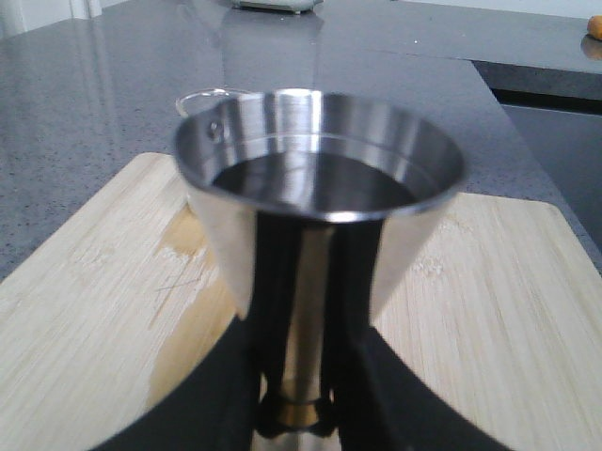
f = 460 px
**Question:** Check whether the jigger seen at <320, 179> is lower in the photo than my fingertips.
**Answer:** No

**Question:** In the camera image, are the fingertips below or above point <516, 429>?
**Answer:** Above

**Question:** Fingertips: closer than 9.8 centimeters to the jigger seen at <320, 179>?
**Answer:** Yes

